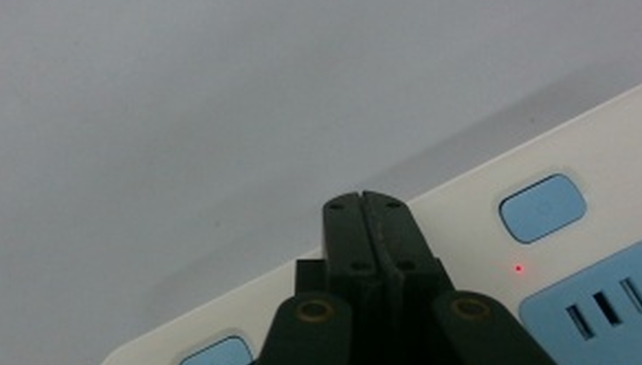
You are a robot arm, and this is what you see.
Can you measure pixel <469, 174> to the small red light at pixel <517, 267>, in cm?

2.4 cm

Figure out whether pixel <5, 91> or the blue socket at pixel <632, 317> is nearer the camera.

The blue socket at pixel <632, 317>

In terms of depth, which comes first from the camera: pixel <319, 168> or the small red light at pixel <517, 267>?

The small red light at pixel <517, 267>

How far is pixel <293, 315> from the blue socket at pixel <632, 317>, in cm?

7.6 cm

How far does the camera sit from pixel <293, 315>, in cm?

7.0 cm

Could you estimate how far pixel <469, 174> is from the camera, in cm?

11.3 cm

